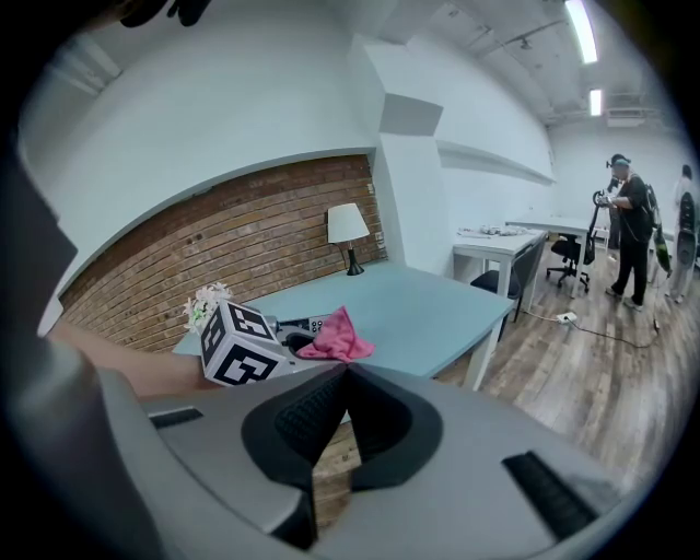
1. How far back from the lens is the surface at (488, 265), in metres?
I'd say 1.373 m.
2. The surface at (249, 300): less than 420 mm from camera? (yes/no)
no
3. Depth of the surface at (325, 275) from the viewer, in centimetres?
Approximately 97.6 cm.
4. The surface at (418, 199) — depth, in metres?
About 0.847 m.
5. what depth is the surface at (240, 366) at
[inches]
About 5.1 in.
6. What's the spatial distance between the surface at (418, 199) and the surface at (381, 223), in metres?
The distance is about 0.270 m.
